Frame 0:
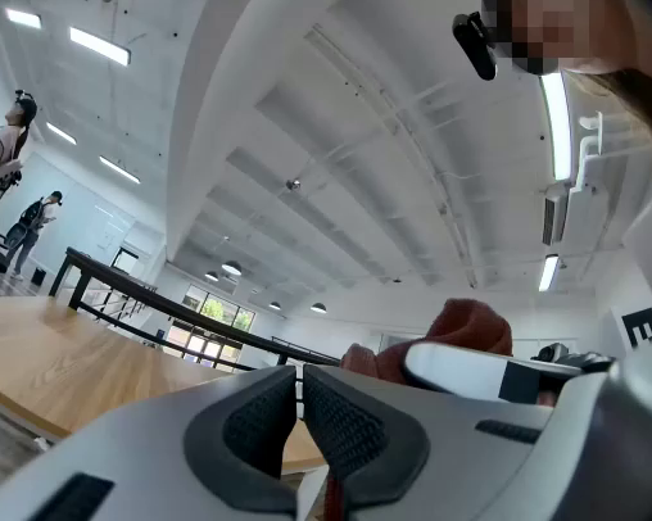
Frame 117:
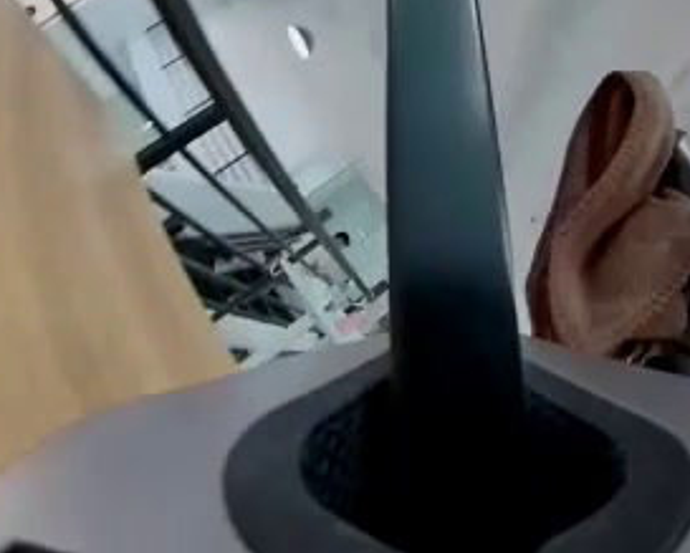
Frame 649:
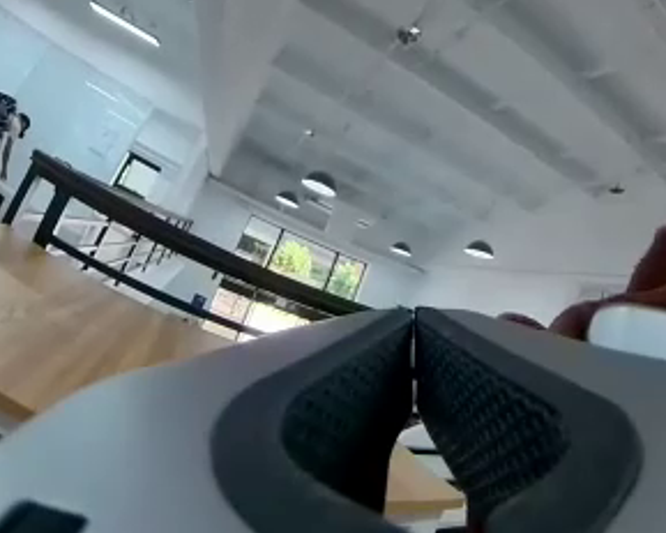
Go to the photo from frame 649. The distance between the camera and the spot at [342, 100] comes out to 4.97 metres.
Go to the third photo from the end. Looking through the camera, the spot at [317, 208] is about 4.15 metres away.
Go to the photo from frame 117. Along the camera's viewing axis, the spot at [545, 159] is 4.19 metres out.
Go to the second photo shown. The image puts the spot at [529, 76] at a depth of 3.38 metres.
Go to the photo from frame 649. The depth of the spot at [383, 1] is 2.90 metres.
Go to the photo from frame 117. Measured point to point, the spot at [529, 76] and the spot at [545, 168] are 1.35 metres apart.
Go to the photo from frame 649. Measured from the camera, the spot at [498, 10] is 2.34 metres away.
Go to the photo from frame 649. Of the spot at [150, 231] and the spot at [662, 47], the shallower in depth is the spot at [150, 231].
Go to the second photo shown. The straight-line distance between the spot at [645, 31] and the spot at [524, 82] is 1.73 metres.
